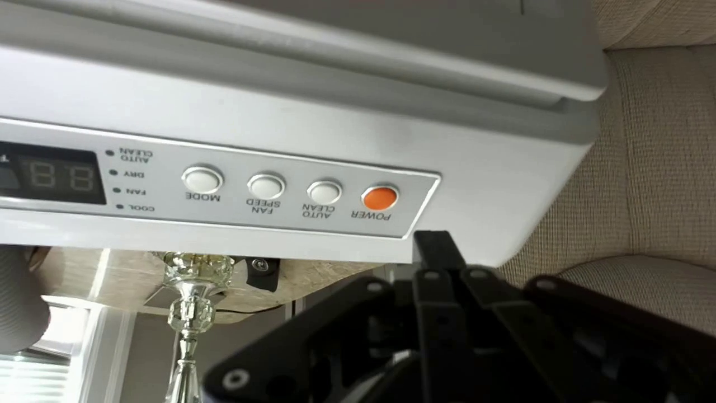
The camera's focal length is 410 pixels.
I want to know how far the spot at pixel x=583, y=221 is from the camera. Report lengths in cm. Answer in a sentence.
I'd say 55.0 cm.
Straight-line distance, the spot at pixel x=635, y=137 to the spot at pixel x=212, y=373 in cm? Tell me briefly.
Just about 64.2 cm.
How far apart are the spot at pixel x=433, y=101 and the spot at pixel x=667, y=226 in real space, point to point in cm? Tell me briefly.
About 54.6 cm apart.
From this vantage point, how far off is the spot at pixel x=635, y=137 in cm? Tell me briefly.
Somewhere near 56.6 cm.
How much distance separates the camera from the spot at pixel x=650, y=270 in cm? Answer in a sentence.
The spot at pixel x=650, y=270 sits about 53.4 cm away.
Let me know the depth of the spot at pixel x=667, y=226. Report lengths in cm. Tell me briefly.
Roughly 55.2 cm.
